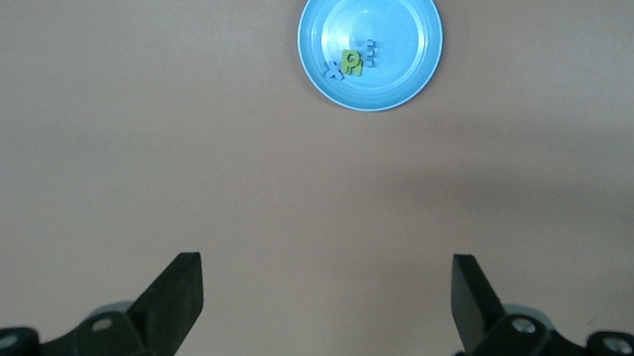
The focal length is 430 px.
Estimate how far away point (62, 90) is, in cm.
62.5
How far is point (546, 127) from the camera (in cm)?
61.5
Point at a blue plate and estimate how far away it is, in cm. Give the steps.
Position in the image: (370, 26)
Edges: (298, 38), (442, 38)
Apparent size = 442 - 298 = 144 px
Real size: about 19.8 cm
Distance from the camera = focal length * real size / apparent size = 430 * 19.8 / 144 = 59.1 cm
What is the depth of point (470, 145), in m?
0.621
